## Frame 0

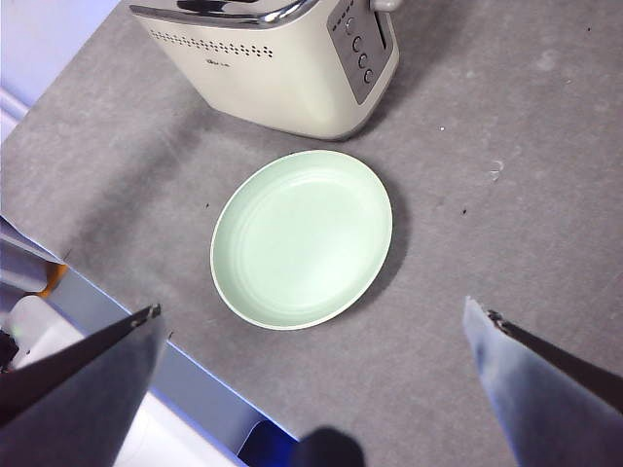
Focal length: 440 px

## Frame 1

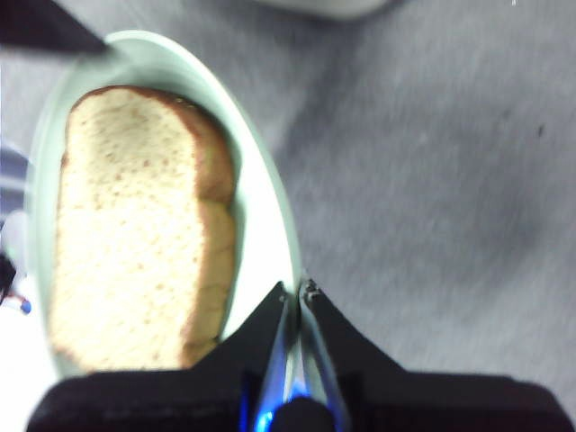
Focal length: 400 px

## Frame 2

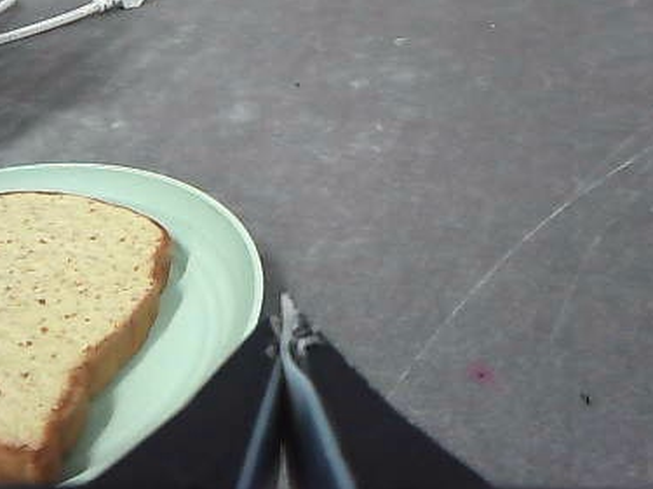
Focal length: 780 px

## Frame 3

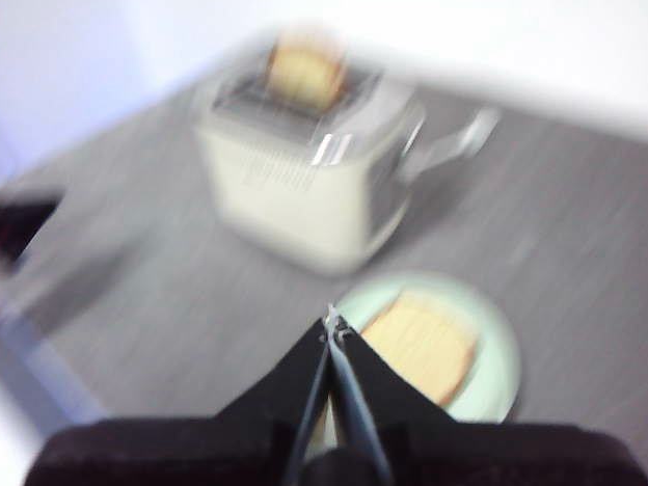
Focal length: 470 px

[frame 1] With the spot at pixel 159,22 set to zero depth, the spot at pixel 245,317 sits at -28.2 centimetres.
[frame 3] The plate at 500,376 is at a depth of 46.0 centimetres.
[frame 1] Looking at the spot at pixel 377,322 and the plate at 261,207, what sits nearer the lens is the plate at 261,207.
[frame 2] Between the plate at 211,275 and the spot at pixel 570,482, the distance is 16.1 centimetres.
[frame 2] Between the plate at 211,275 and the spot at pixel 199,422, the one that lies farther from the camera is the plate at 211,275.
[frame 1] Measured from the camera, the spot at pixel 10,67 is 55.0 centimetres away.
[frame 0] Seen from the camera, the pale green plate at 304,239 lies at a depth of 46.1 centimetres.
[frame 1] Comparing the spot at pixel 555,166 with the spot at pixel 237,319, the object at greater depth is the spot at pixel 555,166.
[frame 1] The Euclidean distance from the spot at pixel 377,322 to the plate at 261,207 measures 19.1 centimetres.
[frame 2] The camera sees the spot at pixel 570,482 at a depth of 26.7 centimetres.
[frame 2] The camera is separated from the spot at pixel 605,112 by 48.7 centimetres.
